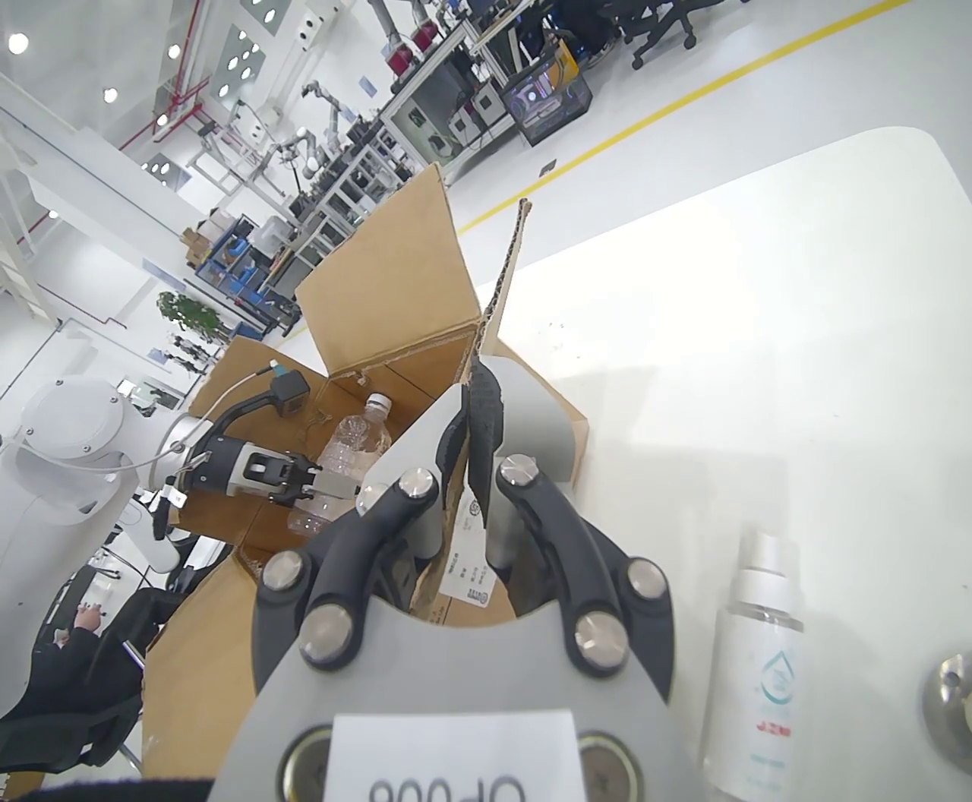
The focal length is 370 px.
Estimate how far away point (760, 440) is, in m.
0.252
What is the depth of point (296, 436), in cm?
42.0
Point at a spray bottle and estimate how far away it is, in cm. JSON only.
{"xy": [750, 725], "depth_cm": 15.7}
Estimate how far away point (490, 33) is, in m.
2.243
